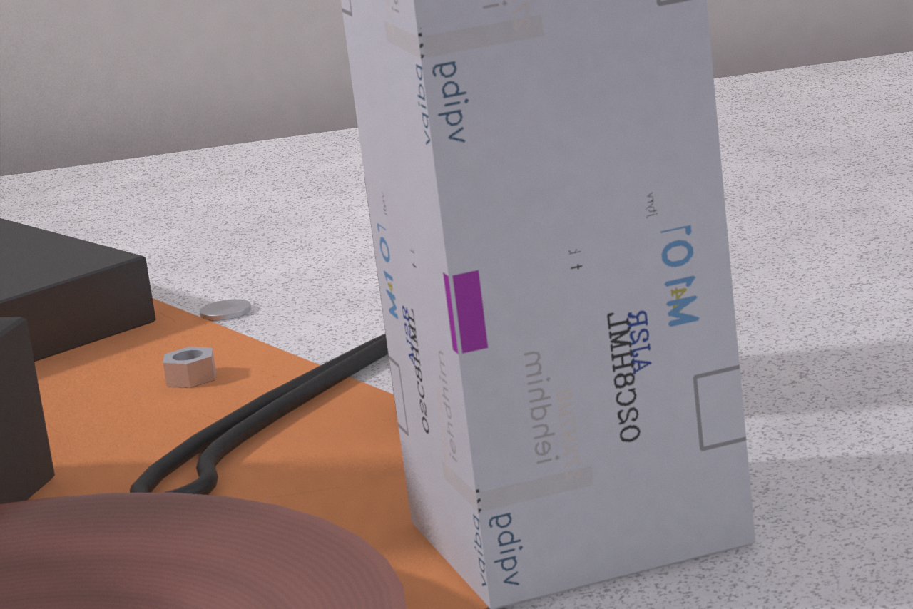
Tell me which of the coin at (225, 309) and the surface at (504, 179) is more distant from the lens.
The coin at (225, 309).
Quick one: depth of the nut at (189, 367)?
79.3 cm.
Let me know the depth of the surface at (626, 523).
60.6 cm.
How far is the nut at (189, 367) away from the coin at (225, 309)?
7.8 cm.
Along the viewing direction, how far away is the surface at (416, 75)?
56.5 cm.
